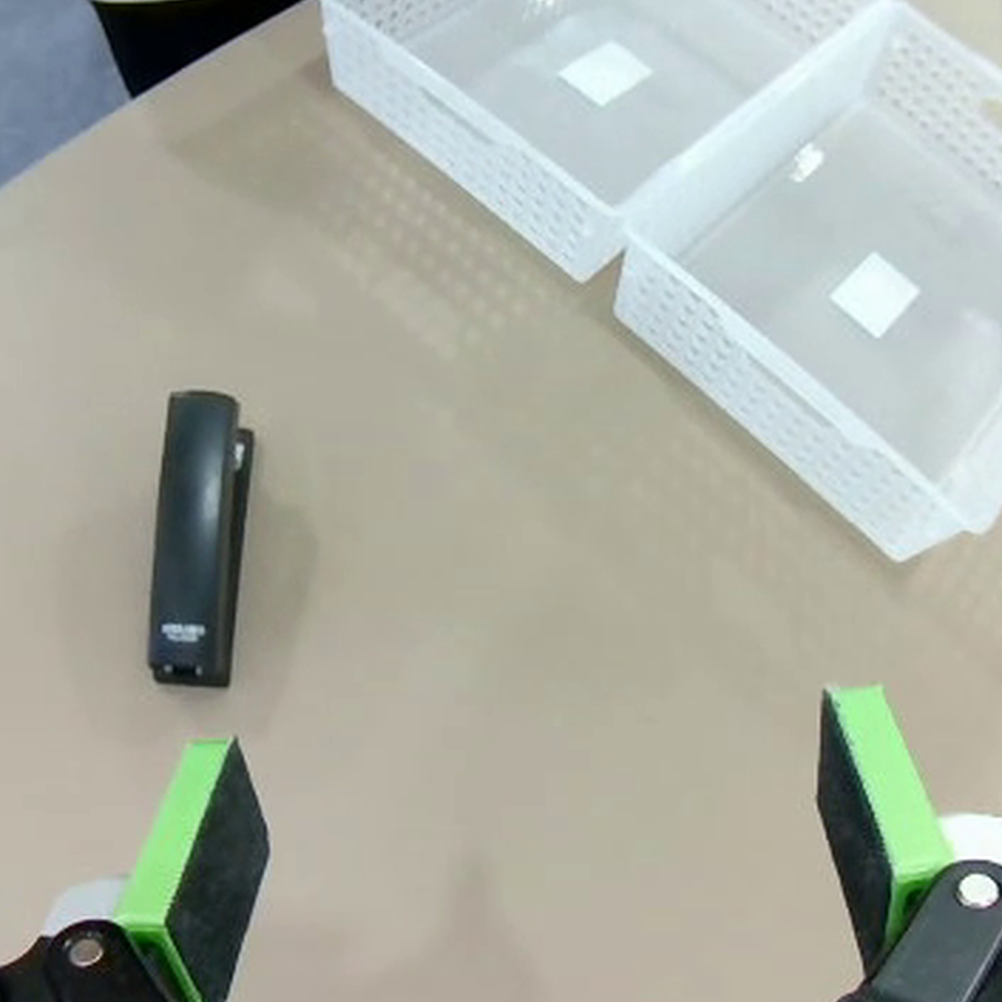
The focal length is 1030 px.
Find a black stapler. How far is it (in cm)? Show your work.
Pixel: (205, 486)
Edges: (184, 682), (214, 394)
Span in the image = √((214 - 184)² + (682 - 394)²) = 290 px
Real span ≈ 11.6 cm
Distance from the camera = focal length · real span / span in the image = 1030 · 11.6 / 290 = 41.2 cm
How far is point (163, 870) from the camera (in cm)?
10.7
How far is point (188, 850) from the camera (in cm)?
11.0
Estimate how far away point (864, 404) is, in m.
0.512
